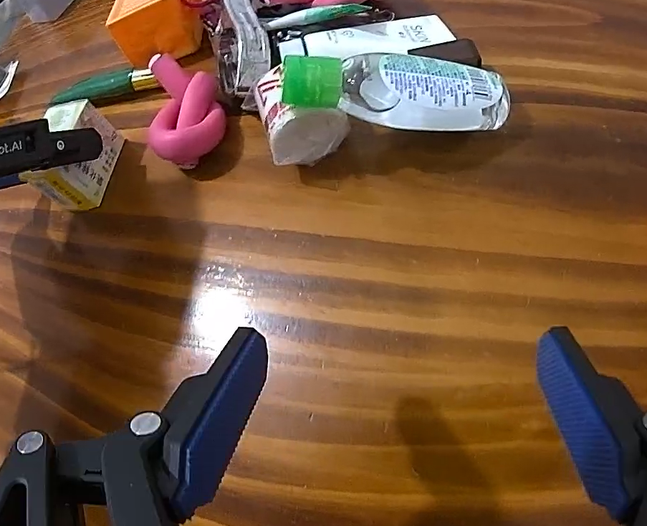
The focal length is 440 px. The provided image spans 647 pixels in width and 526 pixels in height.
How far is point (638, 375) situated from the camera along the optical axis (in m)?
0.142

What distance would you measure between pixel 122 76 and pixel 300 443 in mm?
261

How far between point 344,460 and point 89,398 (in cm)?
14.2

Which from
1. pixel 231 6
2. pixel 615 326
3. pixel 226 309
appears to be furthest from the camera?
pixel 231 6

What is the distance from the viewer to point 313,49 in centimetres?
21.1

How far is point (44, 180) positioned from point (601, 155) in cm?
30.1

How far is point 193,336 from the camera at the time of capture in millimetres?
203

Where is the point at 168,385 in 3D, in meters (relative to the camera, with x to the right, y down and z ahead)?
(-0.076, 0.059, 0.198)

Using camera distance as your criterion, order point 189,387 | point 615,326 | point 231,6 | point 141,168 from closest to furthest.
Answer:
point 189,387 → point 615,326 → point 231,6 → point 141,168

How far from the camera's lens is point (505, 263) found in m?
0.175

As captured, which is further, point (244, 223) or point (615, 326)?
point (244, 223)

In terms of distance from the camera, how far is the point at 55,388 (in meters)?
0.217

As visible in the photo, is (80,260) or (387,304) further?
(80,260)

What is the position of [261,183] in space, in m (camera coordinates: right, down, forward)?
(-0.033, -0.040, 0.222)

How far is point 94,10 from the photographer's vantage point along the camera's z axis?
0.370 m

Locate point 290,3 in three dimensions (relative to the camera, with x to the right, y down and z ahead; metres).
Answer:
(-0.027, -0.164, 0.247)

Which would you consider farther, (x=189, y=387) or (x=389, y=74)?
(x=389, y=74)

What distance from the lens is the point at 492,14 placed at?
0.225m

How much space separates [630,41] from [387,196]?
18.5cm

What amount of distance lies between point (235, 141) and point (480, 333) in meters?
0.164

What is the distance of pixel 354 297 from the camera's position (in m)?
0.188

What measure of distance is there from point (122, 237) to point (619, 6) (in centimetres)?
34.7

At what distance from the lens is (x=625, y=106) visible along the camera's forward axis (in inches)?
7.15
